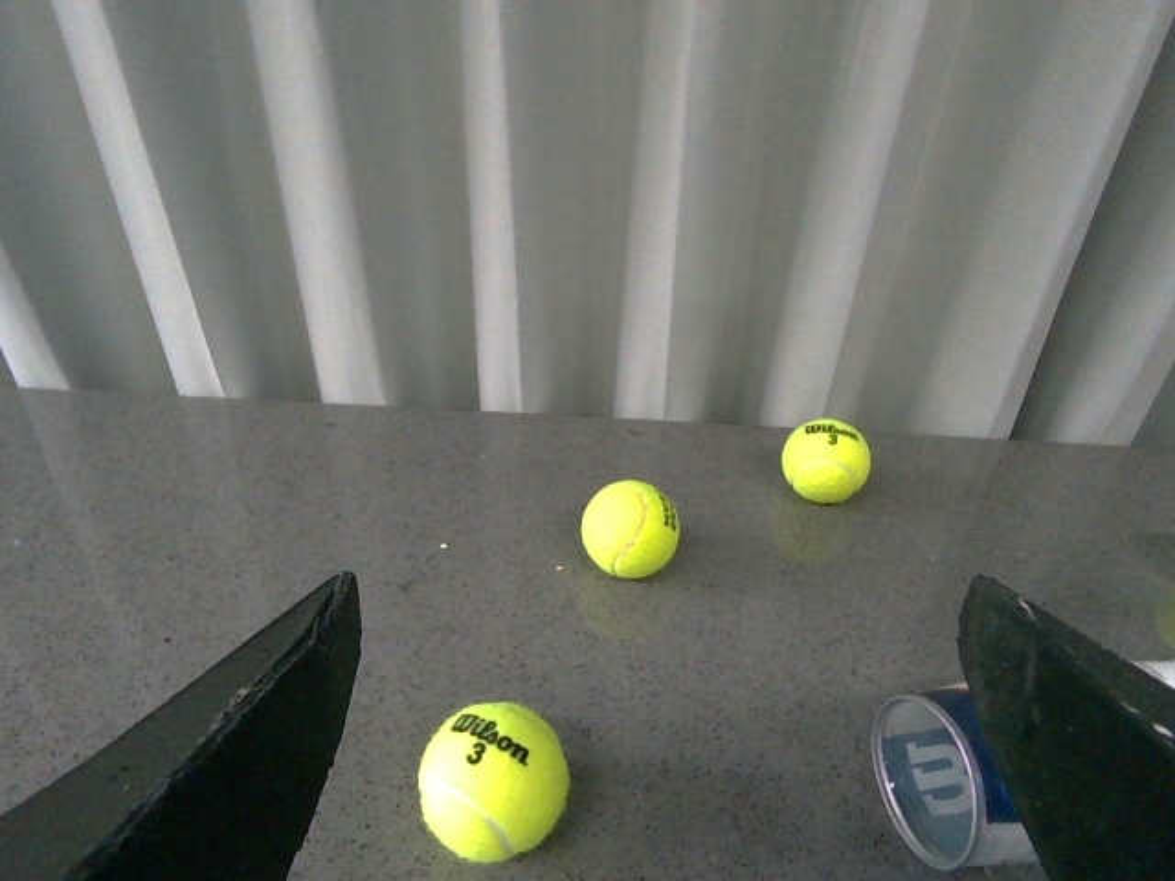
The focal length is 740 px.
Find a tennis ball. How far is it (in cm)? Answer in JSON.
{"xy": [496, 779], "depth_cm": 31.0}
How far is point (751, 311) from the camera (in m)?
0.673
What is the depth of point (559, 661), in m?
0.442
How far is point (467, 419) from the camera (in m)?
0.696
